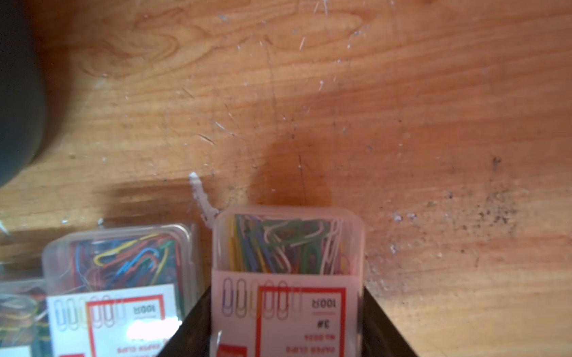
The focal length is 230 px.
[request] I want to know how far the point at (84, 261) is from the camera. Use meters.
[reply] 0.092 meters
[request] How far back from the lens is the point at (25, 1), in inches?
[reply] 3.9 inches
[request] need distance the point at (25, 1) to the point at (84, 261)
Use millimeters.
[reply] 112 millimeters
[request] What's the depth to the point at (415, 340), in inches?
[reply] 4.6 inches
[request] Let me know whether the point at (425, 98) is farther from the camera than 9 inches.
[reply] no
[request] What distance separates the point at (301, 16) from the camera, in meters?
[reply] 0.100 meters
